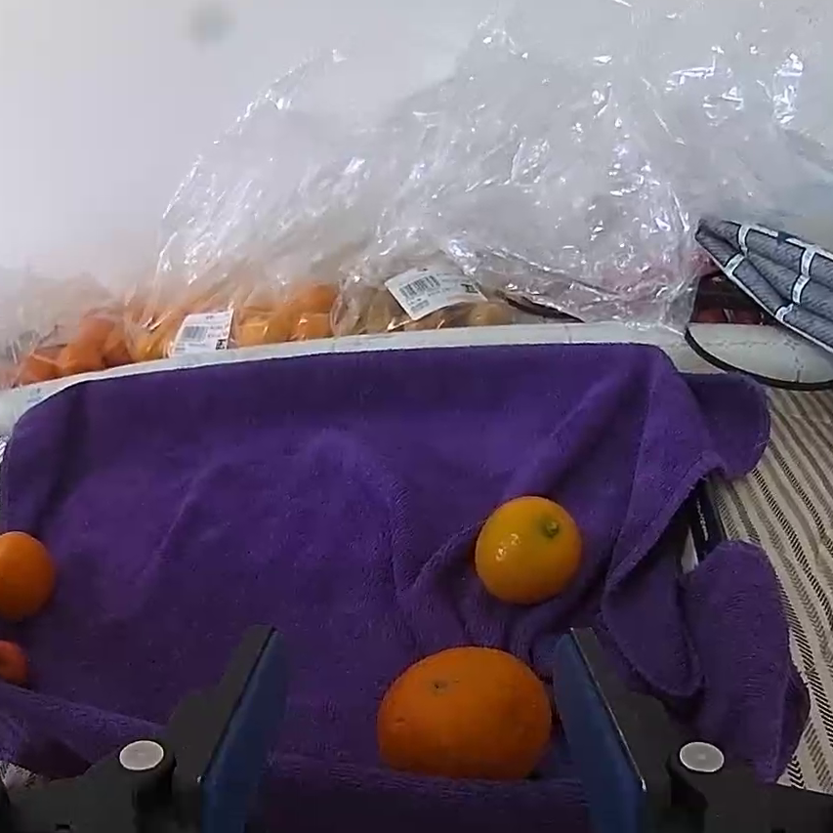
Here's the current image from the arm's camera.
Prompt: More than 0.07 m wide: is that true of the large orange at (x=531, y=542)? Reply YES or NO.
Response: NO.

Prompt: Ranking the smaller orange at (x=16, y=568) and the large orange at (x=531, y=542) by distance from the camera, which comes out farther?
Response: smaller orange

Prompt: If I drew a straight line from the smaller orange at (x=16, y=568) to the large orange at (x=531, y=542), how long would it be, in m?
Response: 0.202

